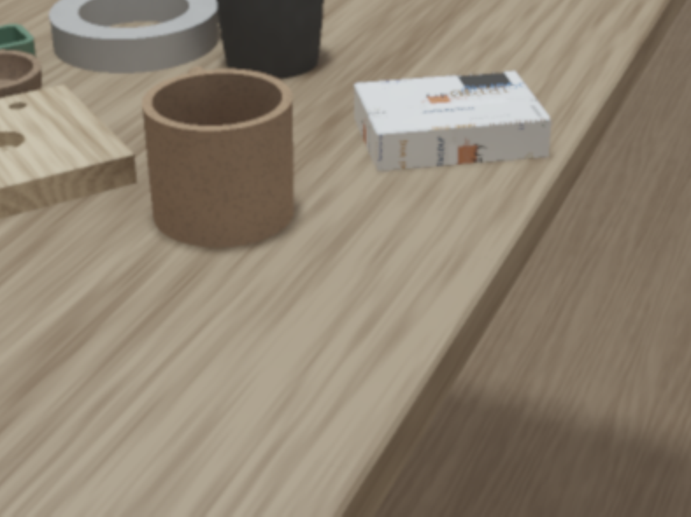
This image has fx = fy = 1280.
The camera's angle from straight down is 59 deg.
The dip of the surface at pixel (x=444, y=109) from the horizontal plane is 0 deg.
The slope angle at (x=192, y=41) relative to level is 90 deg.
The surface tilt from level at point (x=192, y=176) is 90 deg.
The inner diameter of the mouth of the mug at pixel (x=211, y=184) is 6.5cm.
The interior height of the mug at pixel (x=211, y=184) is 5.6cm.
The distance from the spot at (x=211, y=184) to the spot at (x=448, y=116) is 15.7cm.
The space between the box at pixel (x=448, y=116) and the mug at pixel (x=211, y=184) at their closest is 5.4cm.
